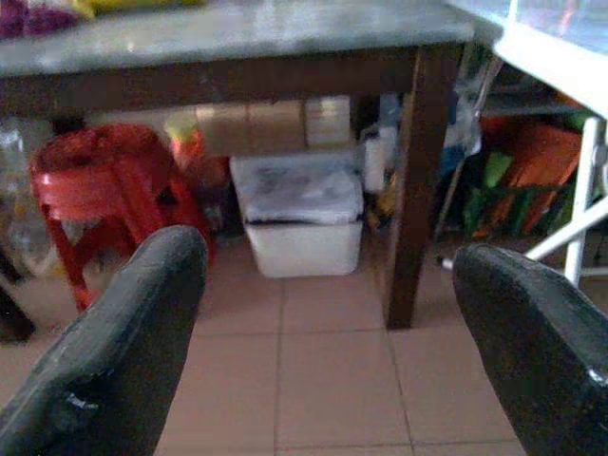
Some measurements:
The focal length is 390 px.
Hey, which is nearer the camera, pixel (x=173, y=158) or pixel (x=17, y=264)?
I'd say pixel (x=173, y=158).
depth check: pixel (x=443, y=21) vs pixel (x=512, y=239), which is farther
Farther: pixel (x=512, y=239)
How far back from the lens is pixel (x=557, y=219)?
109.7 centimeters, roughly.
